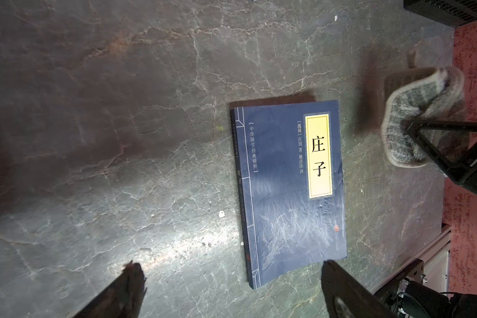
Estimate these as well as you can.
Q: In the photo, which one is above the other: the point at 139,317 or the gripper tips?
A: The gripper tips.
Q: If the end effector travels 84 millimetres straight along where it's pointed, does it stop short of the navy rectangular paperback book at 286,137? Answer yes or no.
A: Yes.
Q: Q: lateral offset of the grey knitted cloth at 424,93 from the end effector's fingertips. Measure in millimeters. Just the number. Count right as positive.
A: +228
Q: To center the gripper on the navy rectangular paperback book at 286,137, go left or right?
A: right
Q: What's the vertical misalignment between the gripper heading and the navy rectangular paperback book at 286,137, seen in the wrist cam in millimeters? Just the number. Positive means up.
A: +19
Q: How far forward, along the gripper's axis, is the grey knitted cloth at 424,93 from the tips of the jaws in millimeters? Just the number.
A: 171
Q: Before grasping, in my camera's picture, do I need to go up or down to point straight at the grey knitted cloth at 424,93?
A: up
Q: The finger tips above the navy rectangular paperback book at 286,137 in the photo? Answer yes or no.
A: No.
